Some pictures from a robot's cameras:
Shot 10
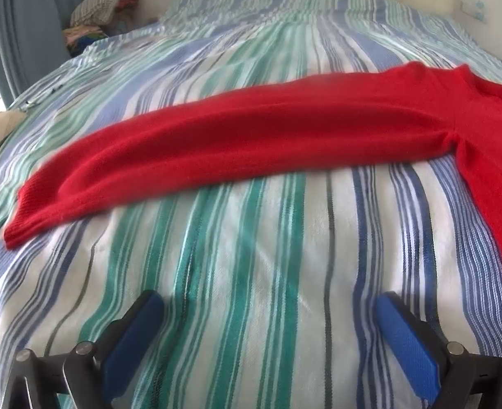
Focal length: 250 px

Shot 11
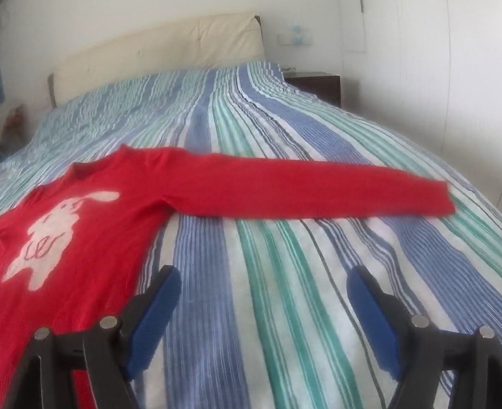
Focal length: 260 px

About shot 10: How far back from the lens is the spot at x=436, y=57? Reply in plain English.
Depth: 31.6 cm.
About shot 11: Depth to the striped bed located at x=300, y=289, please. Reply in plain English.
Maybe 18.1 cm.
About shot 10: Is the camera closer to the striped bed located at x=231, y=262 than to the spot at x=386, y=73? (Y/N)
Y
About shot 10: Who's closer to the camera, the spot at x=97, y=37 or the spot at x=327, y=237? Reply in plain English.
The spot at x=327, y=237 is nearer the lens.
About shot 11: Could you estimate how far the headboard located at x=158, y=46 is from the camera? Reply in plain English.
The headboard located at x=158, y=46 sits about 138.6 cm away.
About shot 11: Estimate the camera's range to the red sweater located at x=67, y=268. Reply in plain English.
21.7 cm.
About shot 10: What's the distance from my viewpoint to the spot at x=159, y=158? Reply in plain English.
Approximately 13.3 cm.
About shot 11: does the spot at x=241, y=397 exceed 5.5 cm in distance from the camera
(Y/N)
Y
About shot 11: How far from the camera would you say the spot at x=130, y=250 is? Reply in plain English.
Its depth is about 23.0 cm.
